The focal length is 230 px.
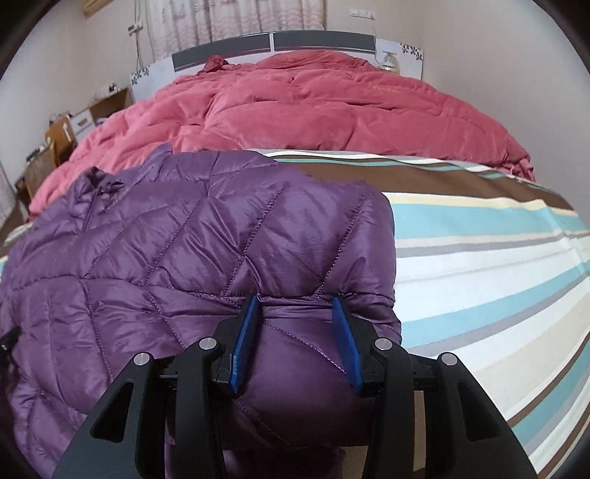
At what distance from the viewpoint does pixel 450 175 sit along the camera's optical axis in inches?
9.11

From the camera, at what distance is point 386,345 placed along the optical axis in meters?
0.07

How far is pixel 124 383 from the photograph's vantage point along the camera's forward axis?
47 mm

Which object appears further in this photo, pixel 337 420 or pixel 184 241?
pixel 184 241

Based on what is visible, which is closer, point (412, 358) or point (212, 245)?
point (412, 358)

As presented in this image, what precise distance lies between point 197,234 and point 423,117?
0.63 m

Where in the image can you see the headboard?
(273, 44)

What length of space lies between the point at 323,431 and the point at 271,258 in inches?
3.50

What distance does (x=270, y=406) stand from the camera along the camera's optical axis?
0.252 feet

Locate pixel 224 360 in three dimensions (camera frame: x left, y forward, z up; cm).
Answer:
(2.4, 6.8, -3.8)

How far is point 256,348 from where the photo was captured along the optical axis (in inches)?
3.69

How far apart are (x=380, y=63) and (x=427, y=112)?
1.68 meters

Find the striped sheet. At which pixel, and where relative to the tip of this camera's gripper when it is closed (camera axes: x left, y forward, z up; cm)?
[479, 258], offset (-16.0, 2.2, 2.7)

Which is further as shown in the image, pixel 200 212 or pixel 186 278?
pixel 200 212

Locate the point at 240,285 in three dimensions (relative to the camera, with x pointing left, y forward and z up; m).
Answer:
(0.028, 0.115, -0.019)

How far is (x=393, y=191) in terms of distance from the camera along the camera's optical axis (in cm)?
20.7

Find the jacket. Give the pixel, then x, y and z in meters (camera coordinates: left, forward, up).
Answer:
[177,251], at (0.071, 0.126, -0.002)

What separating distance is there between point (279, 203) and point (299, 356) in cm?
9.2

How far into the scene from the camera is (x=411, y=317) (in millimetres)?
127

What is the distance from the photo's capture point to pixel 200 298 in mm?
112
